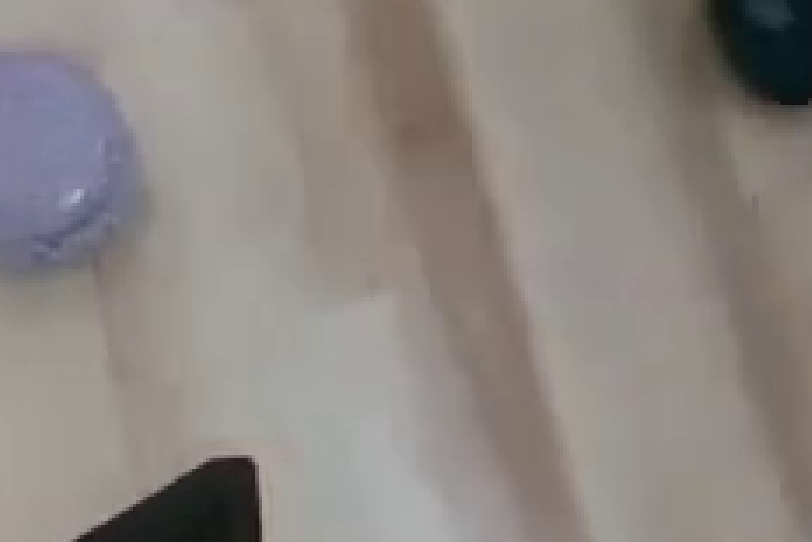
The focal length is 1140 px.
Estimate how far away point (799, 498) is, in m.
0.37
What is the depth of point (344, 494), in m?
0.36
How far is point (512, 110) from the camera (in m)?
0.40
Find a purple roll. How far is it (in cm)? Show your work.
Location: (26, 152)
Edges: (18, 50), (38, 266)
Size in the image = √((38 − 18)² + (266 − 50)²) = 217 px
Actual size ≈ 6.5 cm
Depth = focal length × actual size / size in the image = 1140 × 6.5 / 217 = 34.1 cm
